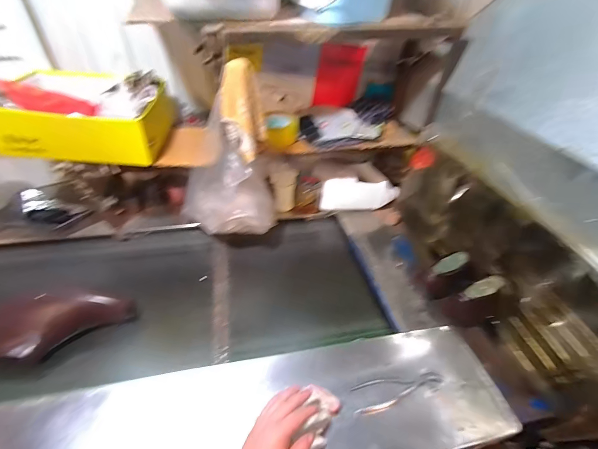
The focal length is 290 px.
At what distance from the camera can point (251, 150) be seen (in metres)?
0.656

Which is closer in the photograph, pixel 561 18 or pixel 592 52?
pixel 592 52

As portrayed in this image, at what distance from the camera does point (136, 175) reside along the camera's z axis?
3.229 ft

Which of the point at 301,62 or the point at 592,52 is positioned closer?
the point at 592,52

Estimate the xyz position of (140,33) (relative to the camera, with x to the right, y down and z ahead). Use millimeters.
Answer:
(-435, -525, 798)

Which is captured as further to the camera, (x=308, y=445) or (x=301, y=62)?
(x=301, y=62)

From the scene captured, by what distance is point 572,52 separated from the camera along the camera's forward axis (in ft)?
1.806

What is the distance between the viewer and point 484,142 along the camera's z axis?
69.9 cm

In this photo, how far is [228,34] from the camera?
23.30 inches

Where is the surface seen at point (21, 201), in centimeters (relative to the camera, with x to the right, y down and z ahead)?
(-86.1, -7.0, 89.9)

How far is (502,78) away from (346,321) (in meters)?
0.701

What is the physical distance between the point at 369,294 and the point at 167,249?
2.105 feet

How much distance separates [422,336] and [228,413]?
17.80 inches

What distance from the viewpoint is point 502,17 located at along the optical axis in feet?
2.199

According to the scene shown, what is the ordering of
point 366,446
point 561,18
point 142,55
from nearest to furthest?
1. point 366,446
2. point 561,18
3. point 142,55

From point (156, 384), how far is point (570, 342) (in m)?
1.052

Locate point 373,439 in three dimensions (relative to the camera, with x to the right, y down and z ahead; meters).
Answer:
(0.133, 0.386, 0.521)

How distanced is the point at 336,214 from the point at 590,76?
0.688 meters

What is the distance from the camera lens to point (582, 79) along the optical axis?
52.9 cm

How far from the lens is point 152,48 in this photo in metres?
0.834

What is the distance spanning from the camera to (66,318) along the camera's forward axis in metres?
0.653

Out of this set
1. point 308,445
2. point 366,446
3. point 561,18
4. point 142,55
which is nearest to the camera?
point 308,445

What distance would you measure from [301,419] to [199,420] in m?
0.211
